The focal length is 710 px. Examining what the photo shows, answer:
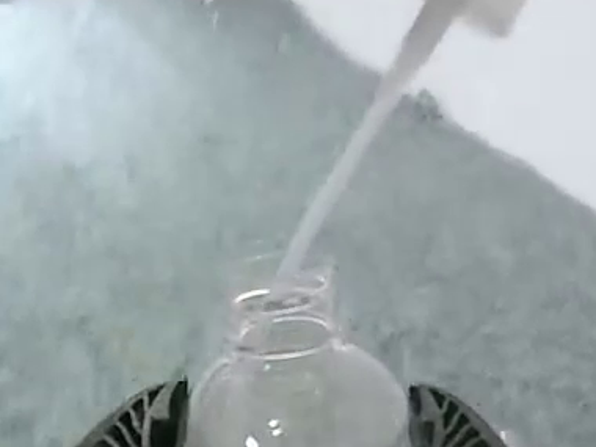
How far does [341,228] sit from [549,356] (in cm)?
13.8

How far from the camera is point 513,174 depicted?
1.686ft

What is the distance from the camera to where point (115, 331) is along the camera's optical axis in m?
0.327

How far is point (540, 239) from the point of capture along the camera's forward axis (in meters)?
0.453

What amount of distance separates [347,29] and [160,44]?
0.170 metres

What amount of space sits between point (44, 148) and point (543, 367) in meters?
0.309

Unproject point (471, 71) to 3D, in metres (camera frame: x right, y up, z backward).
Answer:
(0.133, 0.116, -0.543)

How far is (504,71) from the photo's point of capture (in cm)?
52.3

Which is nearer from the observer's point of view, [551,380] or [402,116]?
[551,380]

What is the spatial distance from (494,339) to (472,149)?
0.203m

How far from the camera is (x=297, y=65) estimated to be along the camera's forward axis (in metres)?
0.584

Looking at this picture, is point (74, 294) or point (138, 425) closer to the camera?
point (138, 425)

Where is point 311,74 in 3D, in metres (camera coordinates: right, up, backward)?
(0.011, 0.120, -0.575)

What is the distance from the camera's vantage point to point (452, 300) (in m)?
0.389

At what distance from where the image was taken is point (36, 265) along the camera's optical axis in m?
0.351

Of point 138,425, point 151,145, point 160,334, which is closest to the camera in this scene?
point 138,425

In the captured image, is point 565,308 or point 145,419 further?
point 565,308

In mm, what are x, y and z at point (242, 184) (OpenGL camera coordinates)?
(-34, 24, -437)

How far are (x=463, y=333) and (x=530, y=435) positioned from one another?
0.065 m

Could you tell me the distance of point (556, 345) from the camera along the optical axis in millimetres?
374

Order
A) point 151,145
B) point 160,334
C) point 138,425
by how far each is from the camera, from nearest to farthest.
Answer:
point 138,425 → point 160,334 → point 151,145

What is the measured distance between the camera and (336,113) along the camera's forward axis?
532mm
